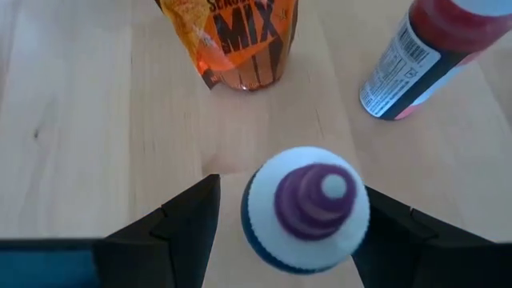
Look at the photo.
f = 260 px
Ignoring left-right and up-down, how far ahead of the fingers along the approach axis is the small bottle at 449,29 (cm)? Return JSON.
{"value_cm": 0.6}
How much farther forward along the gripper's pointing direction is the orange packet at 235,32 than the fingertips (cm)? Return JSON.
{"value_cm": 4.9}
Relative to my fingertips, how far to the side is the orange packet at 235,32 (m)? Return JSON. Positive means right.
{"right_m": -0.021}
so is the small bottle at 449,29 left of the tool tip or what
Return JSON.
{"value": false}
